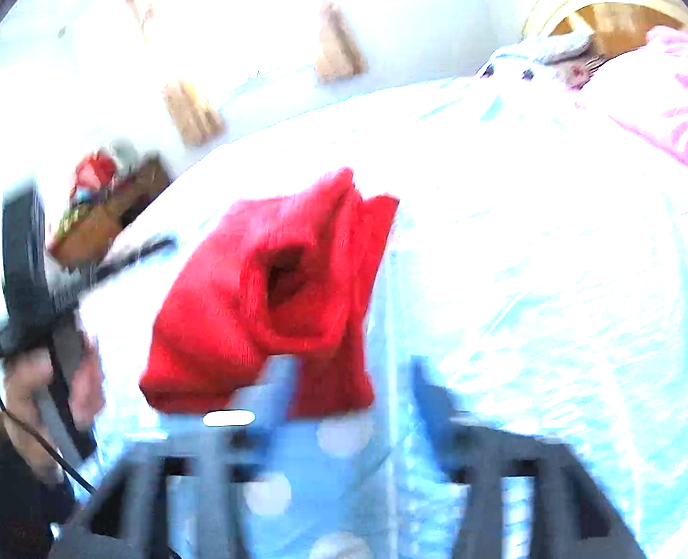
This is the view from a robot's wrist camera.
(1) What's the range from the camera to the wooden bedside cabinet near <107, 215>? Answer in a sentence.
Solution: The wooden bedside cabinet near <107, 215> has a depth from the camera of 1517 millimetres.
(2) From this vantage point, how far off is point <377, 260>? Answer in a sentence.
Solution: In this image, the depth of point <377, 260> is roughly 229 millimetres.
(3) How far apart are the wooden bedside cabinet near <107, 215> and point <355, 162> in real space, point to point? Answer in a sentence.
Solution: Between the wooden bedside cabinet near <107, 215> and point <355, 162>, the distance is 2014 millimetres.
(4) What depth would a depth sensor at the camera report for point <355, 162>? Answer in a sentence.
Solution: From the lens, point <355, 162> is about 427 millimetres away.
